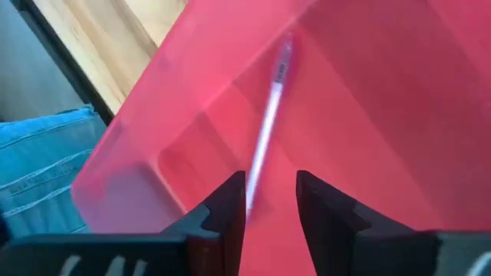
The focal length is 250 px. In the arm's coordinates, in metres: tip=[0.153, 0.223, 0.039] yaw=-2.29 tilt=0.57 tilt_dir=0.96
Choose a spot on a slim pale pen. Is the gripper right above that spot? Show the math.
Slim pale pen: at (268, 122)
Spot straight below the gripper: (309, 145)
Gap right in the picture ≈ -0.026 m
Gap up in the picture ≈ 0.009 m
Picture right, in the arm's axes = (cos(yaw), sin(yaw)) = (cos(-2.29), sin(-2.29)) = (-0.659, -0.752)
Picture up, in the arm's axes = (-sin(yaw), cos(yaw)) = (0.752, -0.659)
Move = gap right × picture right + gap up × picture up = -0.026 × (-0.659, -0.752) + 0.009 × (0.752, -0.659) = (0.024, 0.014) m
Goal = tip + move = (0.153, 0.223) + (0.024, 0.014) = (0.177, 0.237) m
Length of the move = √(0.024² + 0.014²) = 0.028 m
Lined up (within 0.02 m)? 0.028 ≥ 0.02, so no
